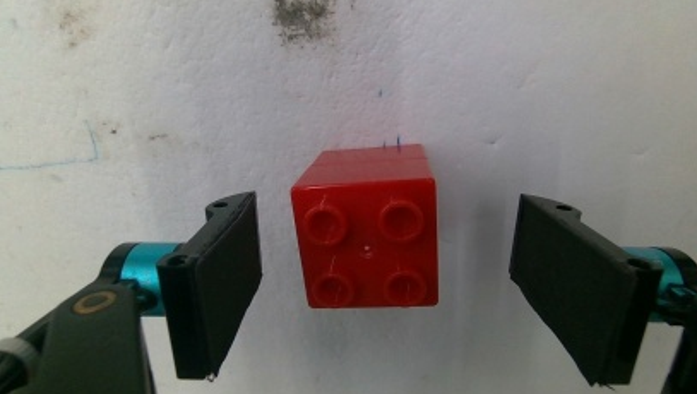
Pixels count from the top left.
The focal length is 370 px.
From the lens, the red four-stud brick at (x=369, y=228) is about 8.0 centimeters away.
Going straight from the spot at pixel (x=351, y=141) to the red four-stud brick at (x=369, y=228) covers 4.1 centimeters.
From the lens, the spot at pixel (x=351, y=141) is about 11.3 centimeters away.
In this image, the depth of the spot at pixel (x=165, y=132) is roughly 12.0 centimeters.
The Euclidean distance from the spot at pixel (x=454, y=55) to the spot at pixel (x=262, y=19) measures 5.5 centimeters.
